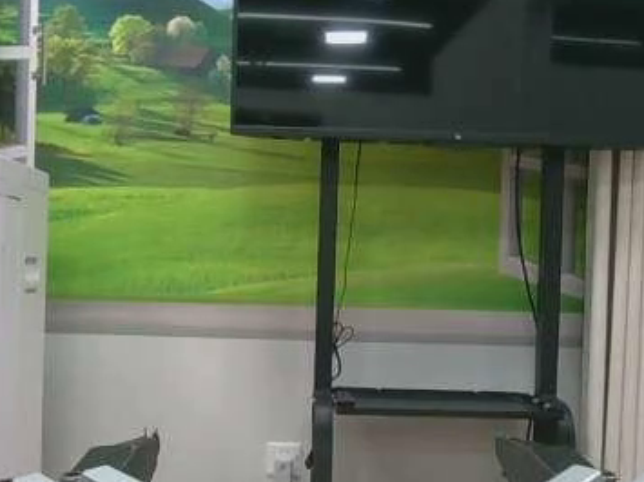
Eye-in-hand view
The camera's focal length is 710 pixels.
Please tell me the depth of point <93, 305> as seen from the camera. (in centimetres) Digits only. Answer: 172.8
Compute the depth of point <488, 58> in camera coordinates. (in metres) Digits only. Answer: 1.514
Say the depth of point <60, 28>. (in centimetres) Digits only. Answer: 175.5
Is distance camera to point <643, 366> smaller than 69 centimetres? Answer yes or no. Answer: no
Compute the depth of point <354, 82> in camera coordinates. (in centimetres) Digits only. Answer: 150.0
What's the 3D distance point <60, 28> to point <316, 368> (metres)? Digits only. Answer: 1.044
